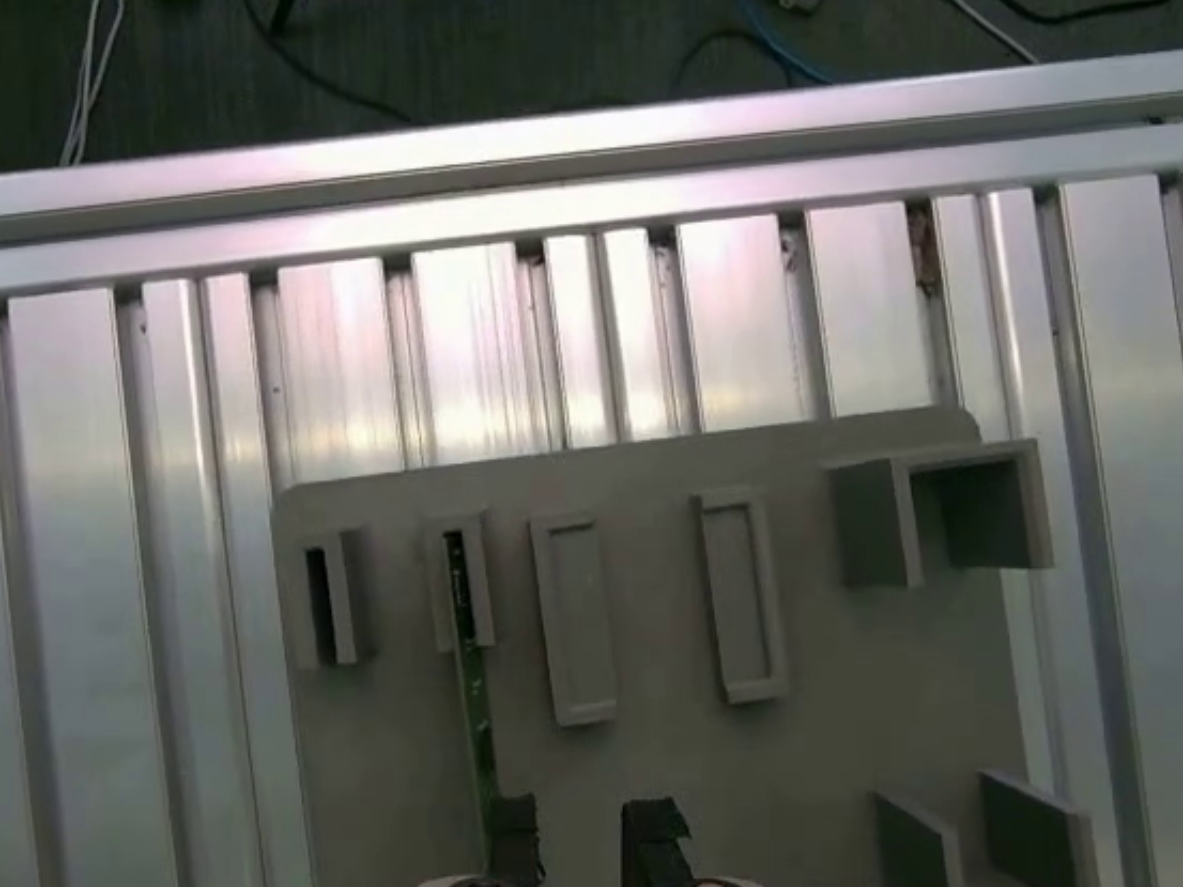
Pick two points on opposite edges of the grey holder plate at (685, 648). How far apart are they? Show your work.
Physical size ≈ 20.5 cm
Opposite edges: (306, 766), (1011, 676)
Size in the image = √((1011 - 306)² + (766 - 676)²) = 711 px
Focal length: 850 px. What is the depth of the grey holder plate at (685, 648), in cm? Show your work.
Distance from the camera = focal length × physical size / size in the image = 850 × 20.5 / 711 = 24.5 cm
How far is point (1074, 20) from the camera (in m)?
1.120
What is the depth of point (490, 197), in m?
0.252
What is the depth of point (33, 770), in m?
0.243
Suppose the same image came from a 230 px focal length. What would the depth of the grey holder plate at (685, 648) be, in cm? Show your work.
Distance from the camera = focal length × physical size / size in the image = 230 × 20.5 / 711 = 6.6 cm
